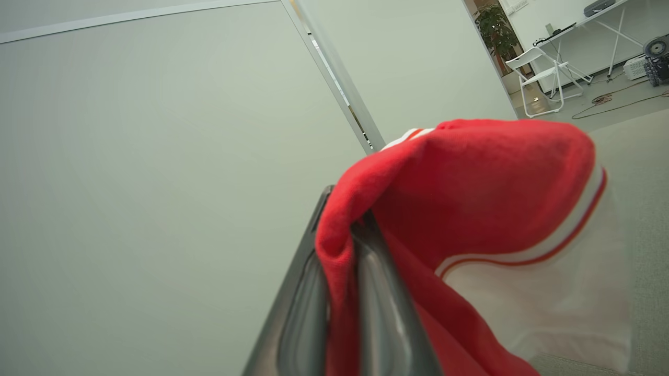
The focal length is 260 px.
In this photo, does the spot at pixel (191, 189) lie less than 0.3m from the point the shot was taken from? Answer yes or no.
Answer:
no
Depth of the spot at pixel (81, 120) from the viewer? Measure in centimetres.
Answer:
39.6cm
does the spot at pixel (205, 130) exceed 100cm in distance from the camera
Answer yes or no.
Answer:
no
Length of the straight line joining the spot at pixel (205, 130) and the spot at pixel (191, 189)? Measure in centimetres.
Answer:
12.2cm
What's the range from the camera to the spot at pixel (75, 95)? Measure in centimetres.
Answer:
39.6cm
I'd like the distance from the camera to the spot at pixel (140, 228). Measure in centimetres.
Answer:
41.5cm
